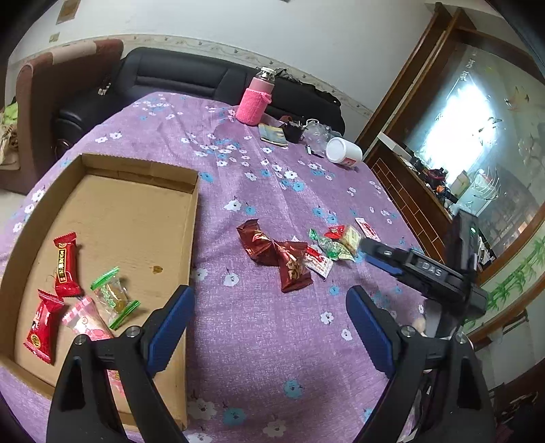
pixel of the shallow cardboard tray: (136, 218)
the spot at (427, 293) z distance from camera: 18.4cm
